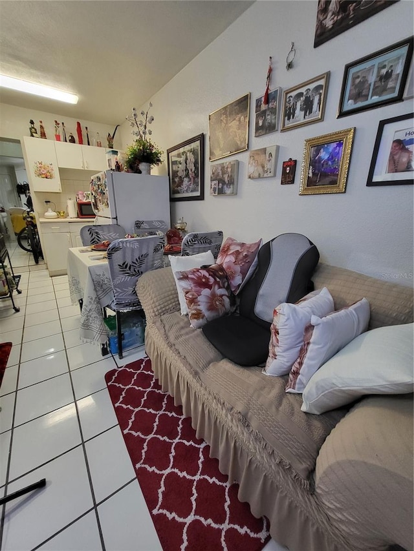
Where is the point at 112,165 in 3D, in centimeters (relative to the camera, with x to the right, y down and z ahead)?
(-120, -140, 272)

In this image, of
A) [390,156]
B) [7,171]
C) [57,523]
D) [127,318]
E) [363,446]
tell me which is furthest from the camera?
[7,171]

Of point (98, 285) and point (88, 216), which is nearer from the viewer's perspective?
point (98, 285)

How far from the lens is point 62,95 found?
2.88m

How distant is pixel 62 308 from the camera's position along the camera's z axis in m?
2.55

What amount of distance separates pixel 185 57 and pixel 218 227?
1.75 metres

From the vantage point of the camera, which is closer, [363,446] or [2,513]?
[363,446]

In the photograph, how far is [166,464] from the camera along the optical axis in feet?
3.43

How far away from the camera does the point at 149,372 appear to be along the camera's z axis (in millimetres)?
1607

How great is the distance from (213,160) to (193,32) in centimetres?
102

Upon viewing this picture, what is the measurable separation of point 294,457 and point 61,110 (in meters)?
4.94

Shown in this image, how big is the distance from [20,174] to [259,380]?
912 cm

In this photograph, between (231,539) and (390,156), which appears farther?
(390,156)

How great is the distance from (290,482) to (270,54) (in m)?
2.40

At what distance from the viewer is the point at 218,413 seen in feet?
2.90

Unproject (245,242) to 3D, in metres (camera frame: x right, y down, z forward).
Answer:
(0.36, -0.31, 1.99)

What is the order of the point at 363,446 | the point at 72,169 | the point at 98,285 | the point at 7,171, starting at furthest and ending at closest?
the point at 7,171, the point at 72,169, the point at 98,285, the point at 363,446

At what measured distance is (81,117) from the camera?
3652mm

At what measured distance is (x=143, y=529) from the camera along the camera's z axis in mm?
833

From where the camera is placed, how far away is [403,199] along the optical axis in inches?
42.6

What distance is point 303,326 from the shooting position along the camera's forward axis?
922mm

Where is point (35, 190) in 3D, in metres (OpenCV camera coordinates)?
(-2.79, -1.38, 3.47)

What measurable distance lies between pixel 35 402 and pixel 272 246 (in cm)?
183
